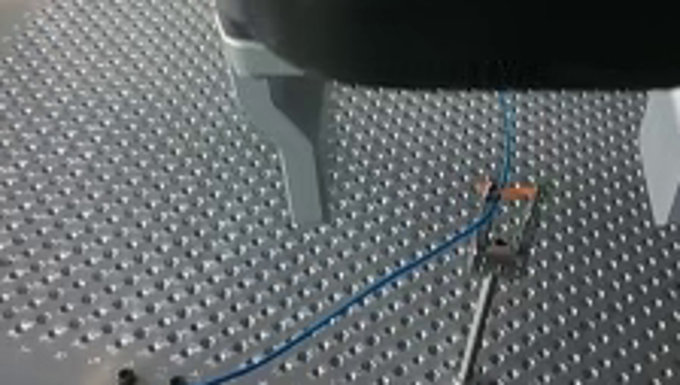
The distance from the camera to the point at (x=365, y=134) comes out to 74.1 centimetres.
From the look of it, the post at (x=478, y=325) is 52.8 centimetres from the camera.
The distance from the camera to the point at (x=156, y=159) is 70.3 centimetres.
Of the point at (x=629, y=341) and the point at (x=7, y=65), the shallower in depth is the point at (x=629, y=341).
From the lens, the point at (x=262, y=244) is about 64.4 centimetres away.
